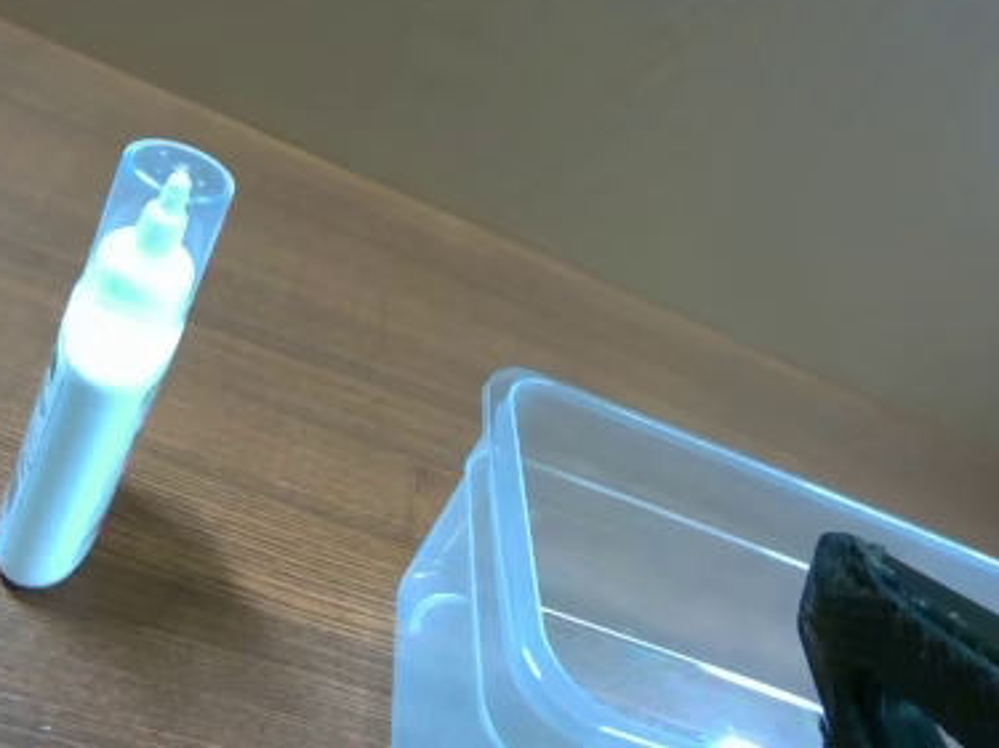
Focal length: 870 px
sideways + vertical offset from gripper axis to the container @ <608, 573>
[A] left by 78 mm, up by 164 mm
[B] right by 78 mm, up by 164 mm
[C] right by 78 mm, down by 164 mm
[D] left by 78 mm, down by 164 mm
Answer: [C]
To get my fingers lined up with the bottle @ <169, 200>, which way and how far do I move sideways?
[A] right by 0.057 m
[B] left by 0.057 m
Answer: [B]
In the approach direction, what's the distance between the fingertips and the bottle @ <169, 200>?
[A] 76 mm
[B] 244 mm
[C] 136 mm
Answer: [C]
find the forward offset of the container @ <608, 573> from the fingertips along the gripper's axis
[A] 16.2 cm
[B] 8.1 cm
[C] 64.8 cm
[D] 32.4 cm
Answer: [A]
